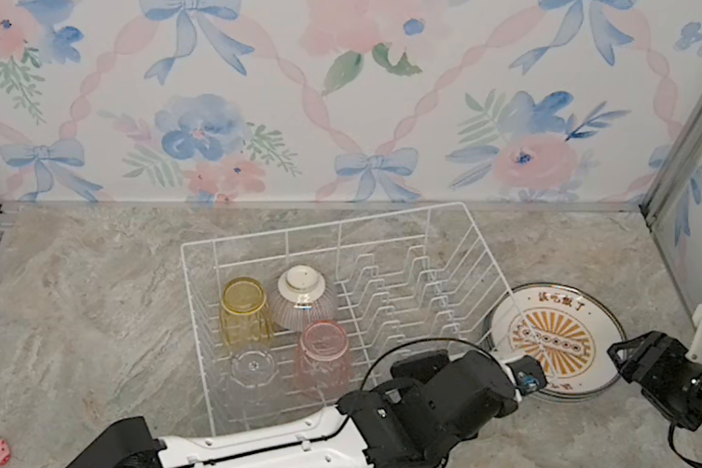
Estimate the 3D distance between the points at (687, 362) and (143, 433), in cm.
61.3
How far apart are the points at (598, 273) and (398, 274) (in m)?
0.333
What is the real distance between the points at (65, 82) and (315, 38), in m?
0.389
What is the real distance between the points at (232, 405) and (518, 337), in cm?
43.8
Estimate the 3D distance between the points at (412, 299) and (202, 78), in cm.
47.1
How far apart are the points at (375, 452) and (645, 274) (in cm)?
78.7
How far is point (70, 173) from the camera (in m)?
1.215
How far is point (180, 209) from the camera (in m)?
1.229
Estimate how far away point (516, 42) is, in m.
1.025
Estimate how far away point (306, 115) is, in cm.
112.6
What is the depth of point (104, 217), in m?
1.221
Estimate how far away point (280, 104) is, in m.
1.109
